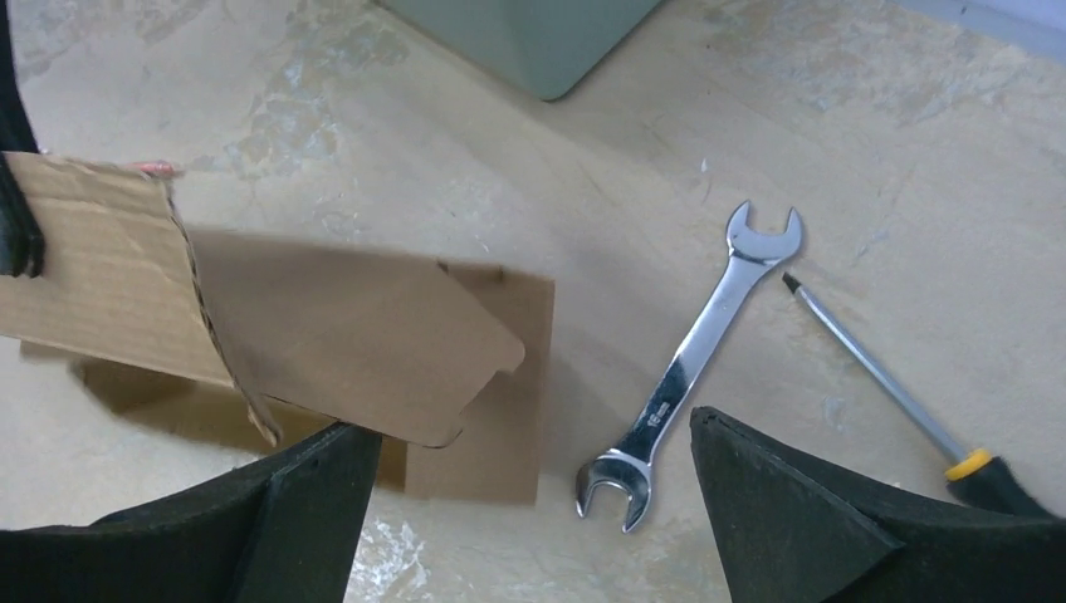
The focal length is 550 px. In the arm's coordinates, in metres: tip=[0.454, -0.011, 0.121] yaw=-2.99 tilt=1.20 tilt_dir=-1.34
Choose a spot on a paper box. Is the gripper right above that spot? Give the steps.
Paper box: at (390, 339)
Where the gripper would land: (589, 452)
Gap right in the picture ~ -0.041 m
Gap up in the picture ~ 0.019 m
Picture right, in the arm's axes = (cos(yaw), sin(yaw)) = (cos(-2.99), sin(-2.99)) = (-0.989, -0.151)
Picture up, in the arm's axes = (-sin(yaw), cos(yaw)) = (0.151, -0.989)
Move = gap right * picture right + gap up * picture up = -0.041 * (-0.989, -0.151) + 0.019 * (0.151, -0.989) = (0.043, -0.013) m
Target = tip + move = (0.454, -0.011) + (0.043, -0.013) = (0.497, -0.024) m
Length of the move = sqrt(0.043**2 + (-0.013)**2) = 0.045 m
Lined up (within 0.02 m)? 0.045 >= 0.02, so no
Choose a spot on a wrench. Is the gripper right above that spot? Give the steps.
Wrench: at (620, 470)
Where the gripper would land: (589, 452)
Gap right in the picture ~ 0.015 m
Gap up in the picture ~ -0.008 m
Picture right, in the arm's axes = (cos(yaw), sin(yaw)) = (cos(-2.99), sin(-2.99)) = (-0.989, -0.151)
Picture up, in the arm's axes = (-sin(yaw), cos(yaw)) = (0.151, -0.989)
Move = gap right * picture right + gap up * picture up = 0.015 * (-0.989, -0.151) + (-0.008) * (0.151, -0.989) = (-0.016, 0.006) m
Target = tip + move = (0.454, -0.011) + (-0.016, 0.006) = (0.438, -0.005) m
Length of the move = sqrt((-0.016)**2 + 0.006**2) = 0.017 m
Lined up (within 0.02 m)? 0.017 < 0.02, so yes
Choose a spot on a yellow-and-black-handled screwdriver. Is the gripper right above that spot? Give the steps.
Yellow-and-black-handled screwdriver: at (982, 484)
Where the gripper would land: (589, 452)
Gap right in the picture ~ 0.146 m
Gap up in the picture ~ -0.017 m
Picture right, in the arm's axes = (cos(yaw), sin(yaw)) = (cos(-2.99), sin(-2.99)) = (-0.989, -0.151)
Picture up, in the arm's axes = (-sin(yaw), cos(yaw)) = (0.151, -0.989)
Move = gap right * picture right + gap up * picture up = 0.146 * (-0.989, -0.151) + (-0.017) * (0.151, -0.989) = (-0.147, -0.005) m
Target = tip + move = (0.454, -0.011) + (-0.147, -0.005) = (0.307, -0.016) m
Length of the move = sqrt((-0.147)**2 + (-0.005)**2) = 0.147 m
Lined up (within 0.02 m)? 0.147 >= 0.02, so no
